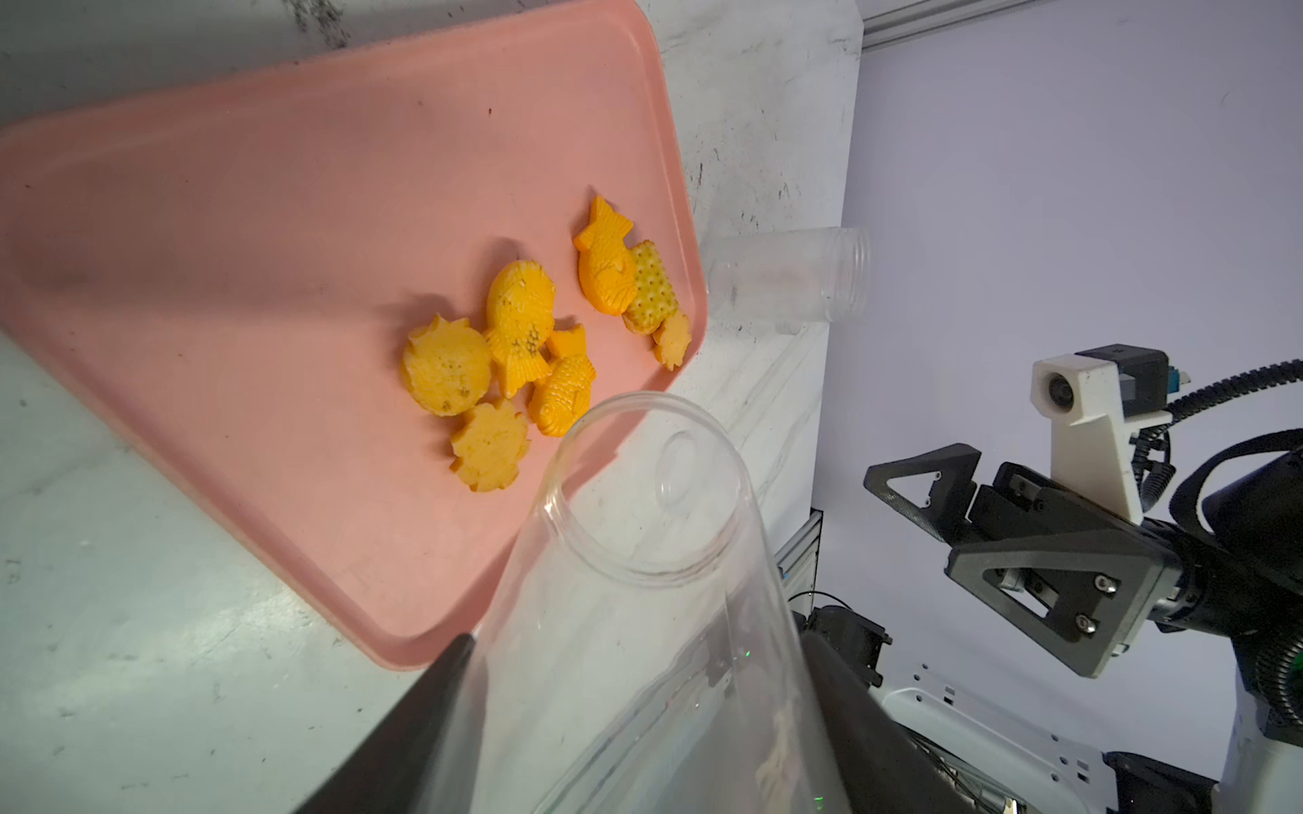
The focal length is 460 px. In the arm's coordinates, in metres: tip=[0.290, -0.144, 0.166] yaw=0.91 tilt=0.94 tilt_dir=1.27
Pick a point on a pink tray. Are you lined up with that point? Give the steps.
Pink tray: pixel (282, 246)
Where the gripper would land, going straight down: (623, 649)
Gap right in the image ~ -0.013 m
Gap up in the image ~ 0.089 m
Image right, in the arm's axes = (cos(yaw), sin(yaw)) = (cos(0.91), sin(0.91)) = (0.614, 0.790)
Image up, in the arm's axes = (-sin(yaw), cos(yaw)) = (-0.790, 0.614)
Move = gap right * image right + gap up * image up = -0.013 * (0.614, 0.790) + 0.089 * (-0.790, 0.614) = (-0.078, 0.044) m
Goal = tip + move = (0.290, -0.144) + (-0.078, 0.044) = (0.212, -0.100) m
Distance to move = sqrt((-0.078)**2 + 0.044**2) = 0.090 m
Lined up (within 0.02 m)? 0.090 >= 0.02, so no
